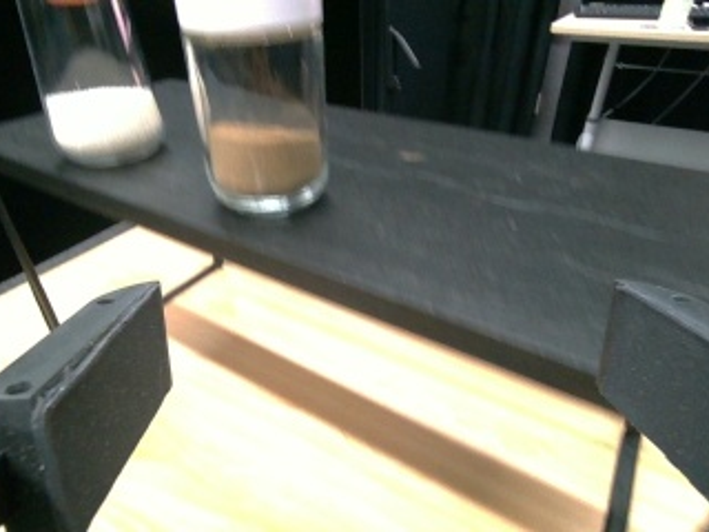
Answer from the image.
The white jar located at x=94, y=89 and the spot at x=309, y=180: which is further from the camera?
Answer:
the white jar located at x=94, y=89
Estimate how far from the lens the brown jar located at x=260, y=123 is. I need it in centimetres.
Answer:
20.4 cm
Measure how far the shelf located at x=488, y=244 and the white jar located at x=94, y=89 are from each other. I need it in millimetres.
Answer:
232 mm
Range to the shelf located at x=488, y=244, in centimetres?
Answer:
21.4 cm
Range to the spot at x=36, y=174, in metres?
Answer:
0.290 m
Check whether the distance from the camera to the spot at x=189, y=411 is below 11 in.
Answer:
no
